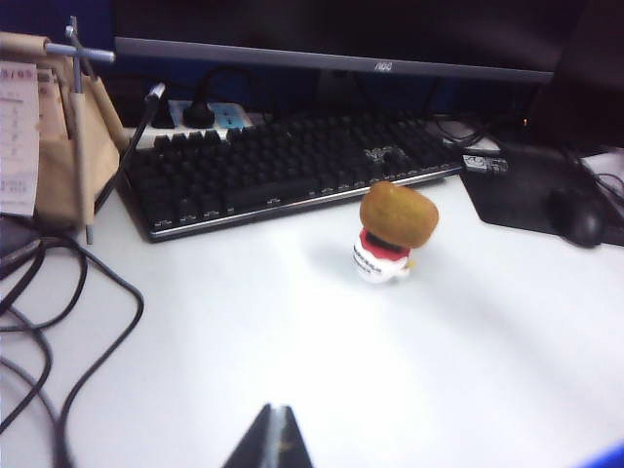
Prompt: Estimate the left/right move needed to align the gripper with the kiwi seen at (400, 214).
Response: right: 76 mm

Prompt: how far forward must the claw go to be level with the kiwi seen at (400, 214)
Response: around 283 mm

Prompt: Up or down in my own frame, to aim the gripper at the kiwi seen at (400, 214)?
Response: down

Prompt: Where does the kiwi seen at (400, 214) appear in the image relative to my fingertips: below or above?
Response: above

